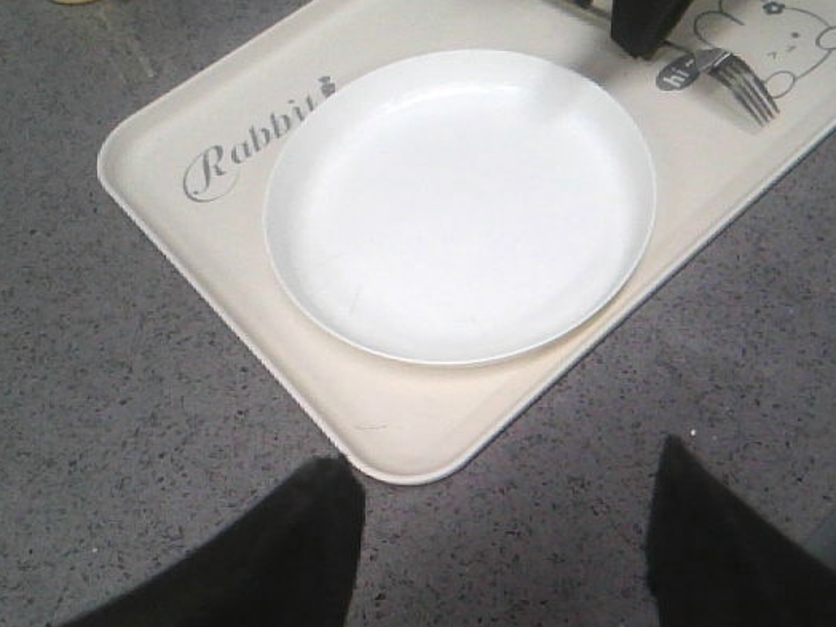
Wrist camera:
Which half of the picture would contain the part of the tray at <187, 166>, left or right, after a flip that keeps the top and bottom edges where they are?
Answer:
right
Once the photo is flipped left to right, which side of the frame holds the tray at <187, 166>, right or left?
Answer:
right
